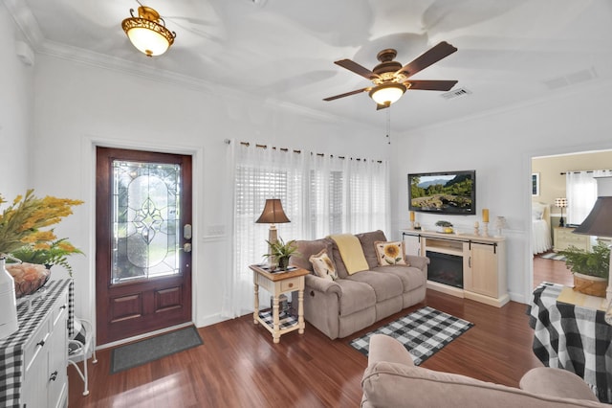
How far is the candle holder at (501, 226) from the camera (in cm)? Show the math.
Opposite edges: (501, 216), (500, 236)
True span ≈ 30.9 cm
Span in pixels = √((501 - 500)² + (236 - 216)²) = 20 px
Focal length ≈ 250 px
Distance from the camera = focal length · true span / span in pixels = 250 · 30.9 / 20 = 386.2 cm
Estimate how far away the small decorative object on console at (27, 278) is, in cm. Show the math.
Opposite edges: (6, 270), (49, 270)
True span ≈ 24.1 cm
Span in pixels = 49 - 6 = 43 px
Distance from the camera = focal length · true span / span in pixels = 250 · 24.1 / 43 = 140.1 cm
